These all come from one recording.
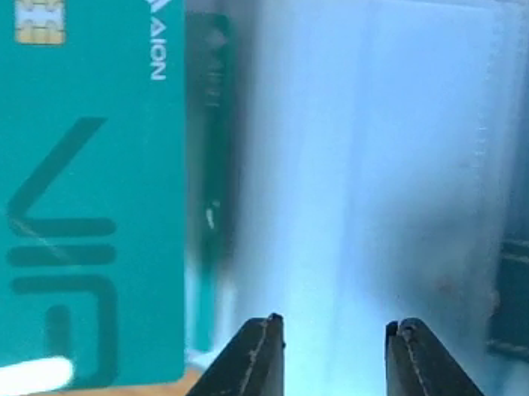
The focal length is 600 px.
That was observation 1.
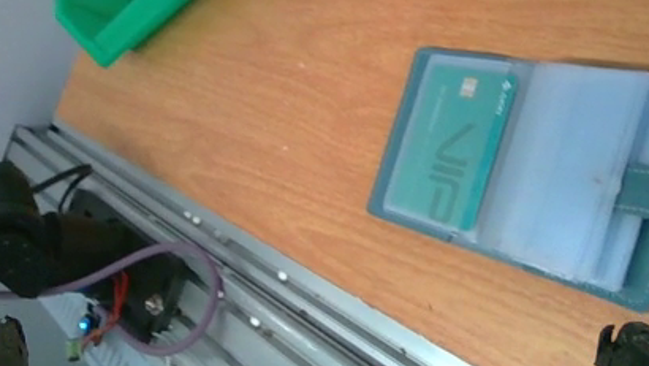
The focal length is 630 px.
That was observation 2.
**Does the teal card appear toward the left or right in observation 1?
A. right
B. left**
B

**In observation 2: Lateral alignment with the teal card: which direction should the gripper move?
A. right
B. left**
A

